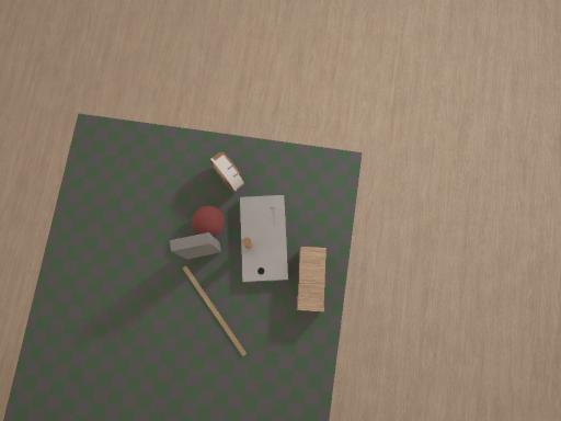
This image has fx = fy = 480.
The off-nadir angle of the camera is 11°.
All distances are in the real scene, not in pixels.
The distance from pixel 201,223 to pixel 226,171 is 116 millimeters.
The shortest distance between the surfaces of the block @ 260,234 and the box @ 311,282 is 21 millimeters.
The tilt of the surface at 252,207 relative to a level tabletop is 0°.
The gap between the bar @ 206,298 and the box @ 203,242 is 14 millimeters.
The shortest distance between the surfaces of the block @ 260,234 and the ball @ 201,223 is 33 millimeters.
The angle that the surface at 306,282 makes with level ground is 0°.
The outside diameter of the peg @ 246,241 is 17 millimeters.
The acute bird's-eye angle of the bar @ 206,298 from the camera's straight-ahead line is 32°.
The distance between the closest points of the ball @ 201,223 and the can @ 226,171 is 47 millimeters.
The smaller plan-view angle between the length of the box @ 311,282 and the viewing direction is 8°.
